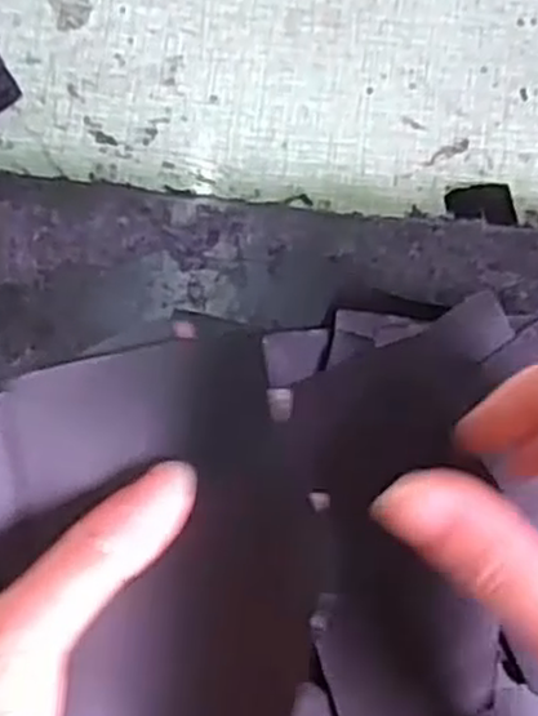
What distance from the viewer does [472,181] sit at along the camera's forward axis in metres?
0.393

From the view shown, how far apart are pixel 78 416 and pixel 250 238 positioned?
0.137m

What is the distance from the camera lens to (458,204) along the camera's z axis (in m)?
0.388

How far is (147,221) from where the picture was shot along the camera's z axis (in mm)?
354

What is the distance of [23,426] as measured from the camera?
0.235 m

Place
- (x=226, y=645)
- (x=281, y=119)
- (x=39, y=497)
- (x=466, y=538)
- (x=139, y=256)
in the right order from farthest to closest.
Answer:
(x=281, y=119), (x=139, y=256), (x=226, y=645), (x=39, y=497), (x=466, y=538)

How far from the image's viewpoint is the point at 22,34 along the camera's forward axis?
0.396m

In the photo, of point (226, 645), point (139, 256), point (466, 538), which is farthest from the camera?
point (139, 256)

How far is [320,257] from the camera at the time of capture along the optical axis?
356 mm

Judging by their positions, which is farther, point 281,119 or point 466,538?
point 281,119

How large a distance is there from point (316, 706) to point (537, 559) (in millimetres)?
102

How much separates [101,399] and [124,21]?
0.717ft

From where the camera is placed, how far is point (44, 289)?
0.349 metres

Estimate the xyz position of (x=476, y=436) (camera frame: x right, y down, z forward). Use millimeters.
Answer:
(58, 22, 256)

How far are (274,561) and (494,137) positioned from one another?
217mm

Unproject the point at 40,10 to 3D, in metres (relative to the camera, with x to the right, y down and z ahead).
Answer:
(-0.094, -0.143, 0.398)

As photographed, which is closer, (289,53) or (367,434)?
(367,434)

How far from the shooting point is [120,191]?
0.357m

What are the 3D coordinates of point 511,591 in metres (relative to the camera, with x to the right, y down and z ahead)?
(0.055, 0.053, 0.210)

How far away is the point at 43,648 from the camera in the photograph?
218 mm

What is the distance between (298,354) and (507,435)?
0.276ft

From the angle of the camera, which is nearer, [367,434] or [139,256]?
[367,434]

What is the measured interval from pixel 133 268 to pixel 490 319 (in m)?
0.131
